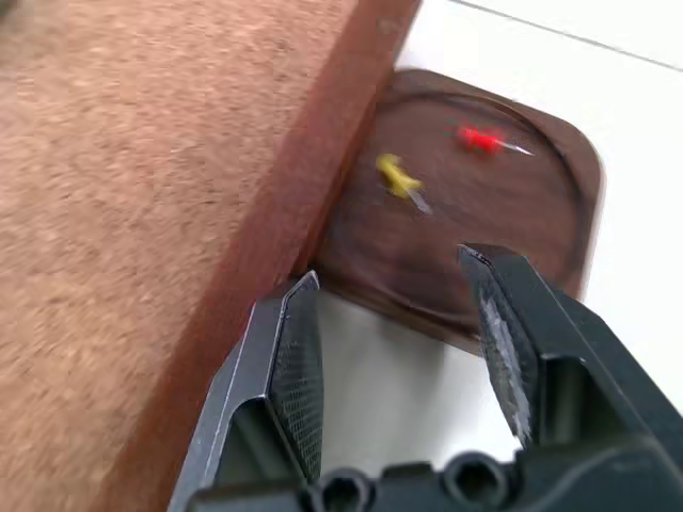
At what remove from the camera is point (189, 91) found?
124 millimetres

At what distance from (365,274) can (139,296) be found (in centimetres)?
6.2

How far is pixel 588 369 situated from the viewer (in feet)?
0.20

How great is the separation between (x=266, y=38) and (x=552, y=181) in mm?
109

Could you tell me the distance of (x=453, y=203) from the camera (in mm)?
139

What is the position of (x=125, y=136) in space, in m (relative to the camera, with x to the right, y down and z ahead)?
(-0.058, -0.033, 0.115)

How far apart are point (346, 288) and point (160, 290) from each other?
53 millimetres

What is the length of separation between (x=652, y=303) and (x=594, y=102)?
8.6 centimetres

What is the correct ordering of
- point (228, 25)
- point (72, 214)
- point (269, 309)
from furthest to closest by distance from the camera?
point (228, 25) > point (72, 214) > point (269, 309)

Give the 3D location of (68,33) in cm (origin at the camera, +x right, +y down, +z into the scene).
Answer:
(-8.2, -6.8, 12.8)

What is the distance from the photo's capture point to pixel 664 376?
134mm

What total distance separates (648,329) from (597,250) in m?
0.03

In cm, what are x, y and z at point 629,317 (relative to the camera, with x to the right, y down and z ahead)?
(9.8, 2.1, 13.9)

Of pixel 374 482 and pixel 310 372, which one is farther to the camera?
pixel 310 372

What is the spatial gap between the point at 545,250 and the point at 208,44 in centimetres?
12.9

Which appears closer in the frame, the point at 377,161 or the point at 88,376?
the point at 88,376

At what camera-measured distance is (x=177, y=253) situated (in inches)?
4.12

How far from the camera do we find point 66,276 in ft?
0.32

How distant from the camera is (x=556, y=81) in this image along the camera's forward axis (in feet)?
0.58

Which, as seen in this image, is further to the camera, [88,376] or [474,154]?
[474,154]

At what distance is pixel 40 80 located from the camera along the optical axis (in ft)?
0.40

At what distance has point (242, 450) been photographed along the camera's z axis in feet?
0.21

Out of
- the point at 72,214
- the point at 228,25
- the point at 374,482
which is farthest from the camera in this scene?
the point at 228,25
